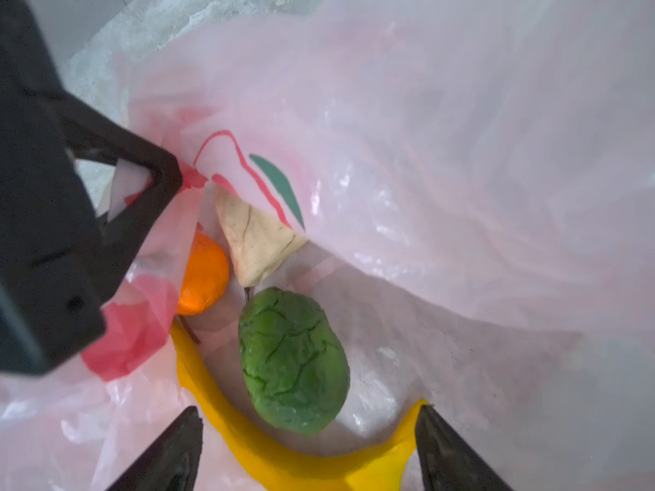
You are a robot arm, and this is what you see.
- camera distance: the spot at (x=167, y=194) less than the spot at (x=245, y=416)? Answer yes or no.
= yes
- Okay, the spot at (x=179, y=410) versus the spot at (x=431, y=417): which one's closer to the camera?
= spot at (x=431, y=417)
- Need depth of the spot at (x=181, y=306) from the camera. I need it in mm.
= 149
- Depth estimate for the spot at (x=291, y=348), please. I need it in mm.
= 129
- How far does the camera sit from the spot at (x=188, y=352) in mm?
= 169
